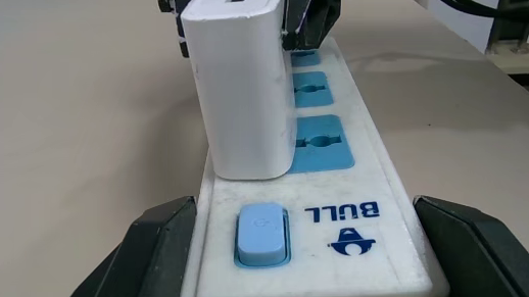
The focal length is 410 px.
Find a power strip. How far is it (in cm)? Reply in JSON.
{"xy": [362, 282], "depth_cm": 8.2}
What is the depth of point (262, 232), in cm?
9.1
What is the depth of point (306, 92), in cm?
15.6
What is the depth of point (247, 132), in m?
0.101
